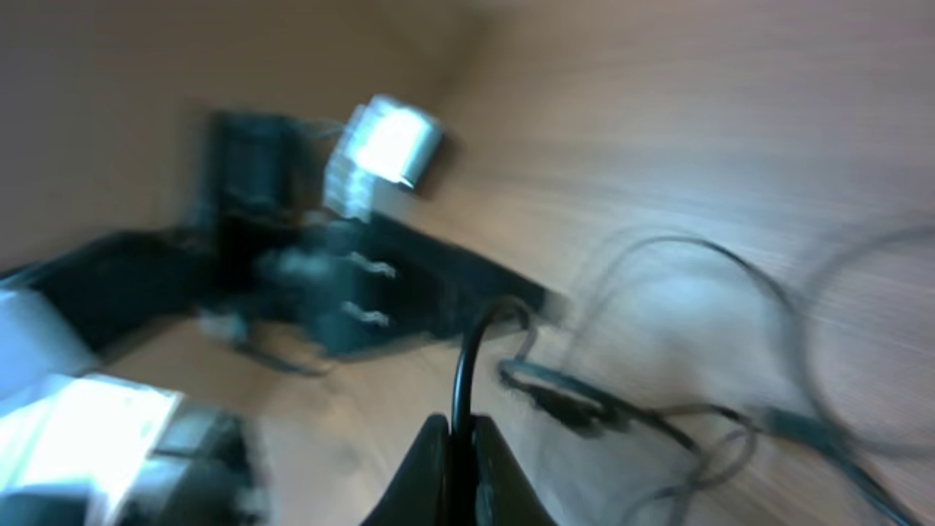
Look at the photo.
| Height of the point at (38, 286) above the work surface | 12.7 inches. |
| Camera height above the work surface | 12.1 inches. |
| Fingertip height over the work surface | 9.4 inches. |
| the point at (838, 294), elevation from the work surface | 0.0 inches. |
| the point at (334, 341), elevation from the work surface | 8.7 inches. |
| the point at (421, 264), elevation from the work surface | 8.1 inches. |
